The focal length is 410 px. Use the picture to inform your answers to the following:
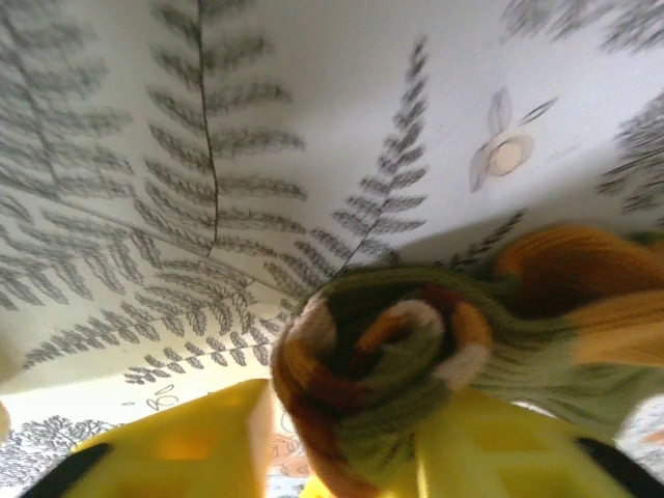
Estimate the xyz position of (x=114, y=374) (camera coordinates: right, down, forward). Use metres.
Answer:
(-0.054, 0.030, 0.097)

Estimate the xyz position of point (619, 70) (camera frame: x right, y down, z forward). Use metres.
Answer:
(0.044, -0.028, 0.062)

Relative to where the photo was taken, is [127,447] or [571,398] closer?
[127,447]

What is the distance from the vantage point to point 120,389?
0.103m

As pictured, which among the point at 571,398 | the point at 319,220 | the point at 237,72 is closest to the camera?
the point at 237,72

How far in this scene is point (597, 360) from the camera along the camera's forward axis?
0.086 metres

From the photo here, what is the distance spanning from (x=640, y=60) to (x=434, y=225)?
0.041 meters

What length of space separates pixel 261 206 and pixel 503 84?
43 mm

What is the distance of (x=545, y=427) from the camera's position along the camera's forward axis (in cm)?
6.6

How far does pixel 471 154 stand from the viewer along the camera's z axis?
2.72 inches

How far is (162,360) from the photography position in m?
0.097

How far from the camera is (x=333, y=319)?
3.35 inches

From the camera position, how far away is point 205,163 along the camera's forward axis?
0.061 meters

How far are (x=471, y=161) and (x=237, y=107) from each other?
0.040m

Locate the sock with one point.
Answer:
(374, 363)

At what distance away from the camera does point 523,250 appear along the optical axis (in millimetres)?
88

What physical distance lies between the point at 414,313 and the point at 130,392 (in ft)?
0.258

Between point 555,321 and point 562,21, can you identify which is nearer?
point 562,21
